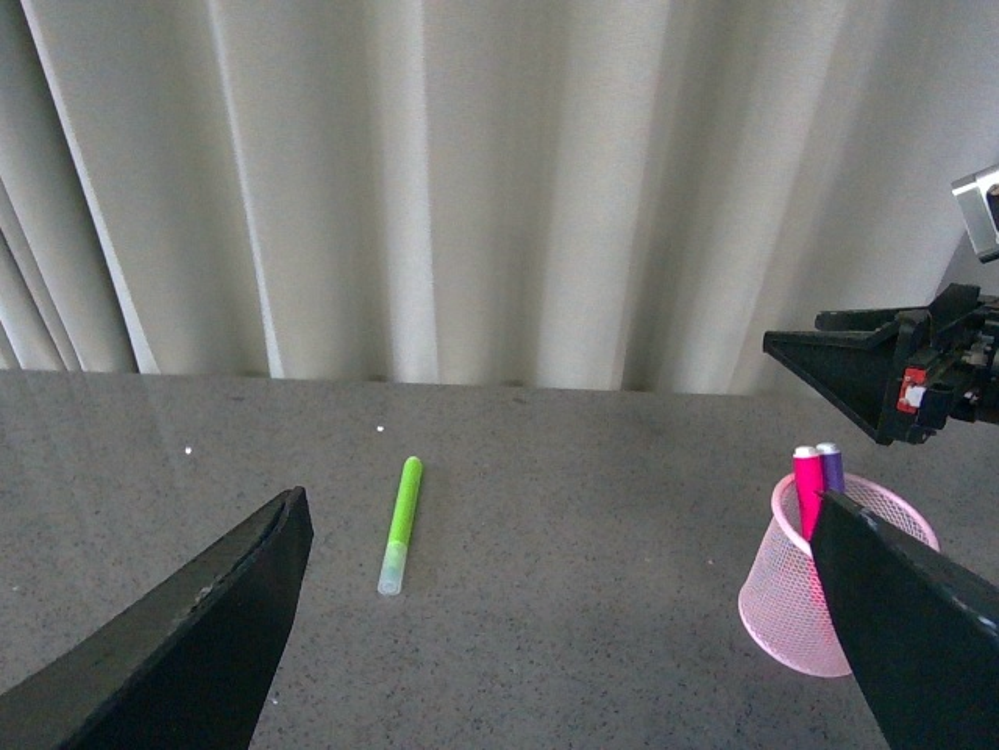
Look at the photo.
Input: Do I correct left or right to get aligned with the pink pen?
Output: right
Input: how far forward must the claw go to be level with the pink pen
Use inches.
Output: 8.1
